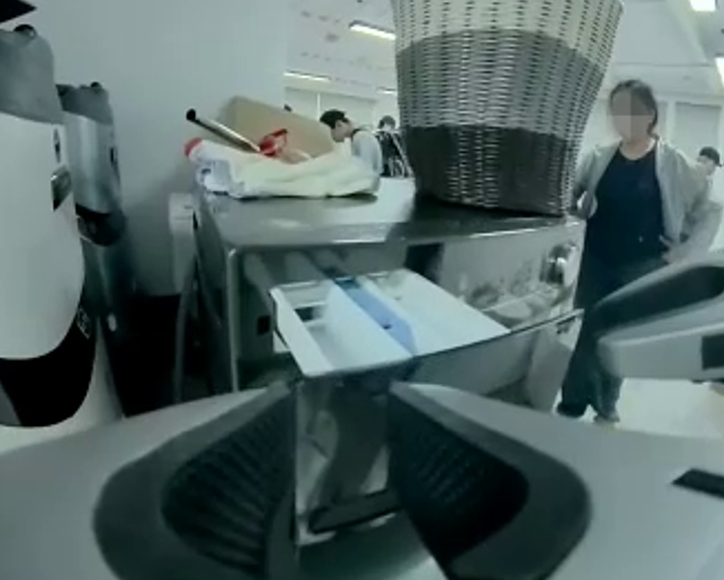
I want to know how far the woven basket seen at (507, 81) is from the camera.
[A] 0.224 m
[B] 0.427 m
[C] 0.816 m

[B]

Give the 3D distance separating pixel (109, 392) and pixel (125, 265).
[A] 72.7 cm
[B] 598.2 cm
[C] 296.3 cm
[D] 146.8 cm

[A]

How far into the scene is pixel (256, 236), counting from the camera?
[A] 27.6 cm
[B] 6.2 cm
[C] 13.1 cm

[A]

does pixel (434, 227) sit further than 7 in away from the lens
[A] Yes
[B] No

[A]

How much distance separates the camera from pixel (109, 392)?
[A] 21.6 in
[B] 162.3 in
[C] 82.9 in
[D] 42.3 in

[A]

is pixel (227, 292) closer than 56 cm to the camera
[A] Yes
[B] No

[A]

